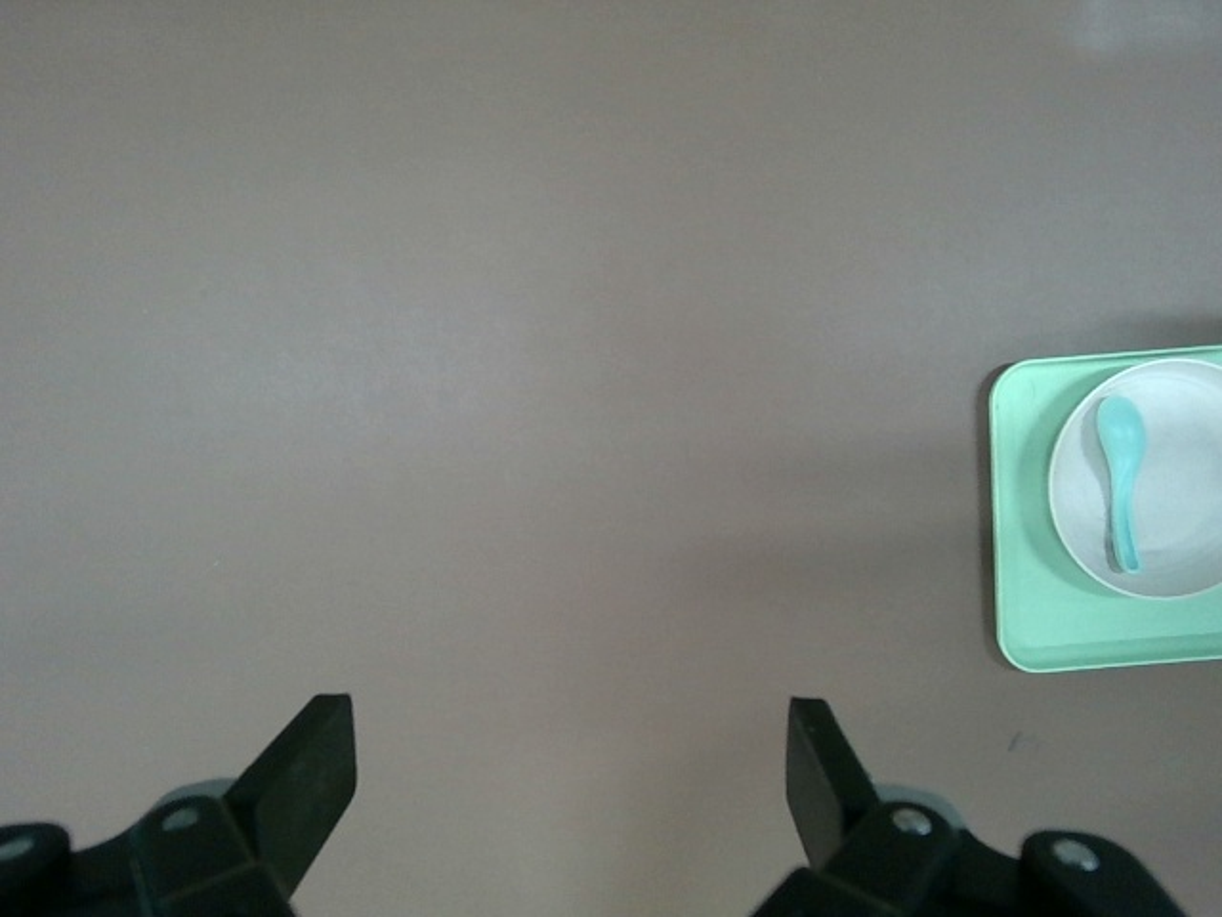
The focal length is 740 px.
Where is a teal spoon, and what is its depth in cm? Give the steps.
Location: (1117, 419)
Edge pixels: (1120, 396), (1120, 568)
Size in pixels = 568 - 396 = 172 px
Physical size ≈ 14.2 cm
Distance from the camera = focal length · physical size / size in pixels = 740 · 14.2 / 172 = 61.1 cm
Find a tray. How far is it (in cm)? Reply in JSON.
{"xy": [1062, 621], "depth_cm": 62.7}
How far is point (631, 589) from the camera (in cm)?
62.8
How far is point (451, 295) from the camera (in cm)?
61.0
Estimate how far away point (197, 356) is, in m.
0.613
